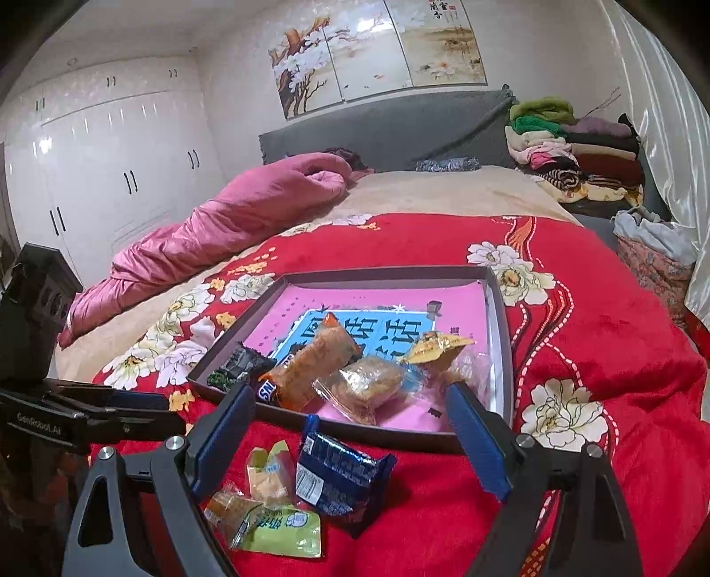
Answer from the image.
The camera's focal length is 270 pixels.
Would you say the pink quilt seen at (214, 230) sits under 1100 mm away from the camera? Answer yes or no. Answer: yes
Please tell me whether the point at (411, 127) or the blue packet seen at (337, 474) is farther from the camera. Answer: the point at (411, 127)
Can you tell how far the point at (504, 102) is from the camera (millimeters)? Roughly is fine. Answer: 1271 mm
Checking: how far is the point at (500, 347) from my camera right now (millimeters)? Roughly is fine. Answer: 215 mm
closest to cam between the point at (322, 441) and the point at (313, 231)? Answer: the point at (322, 441)
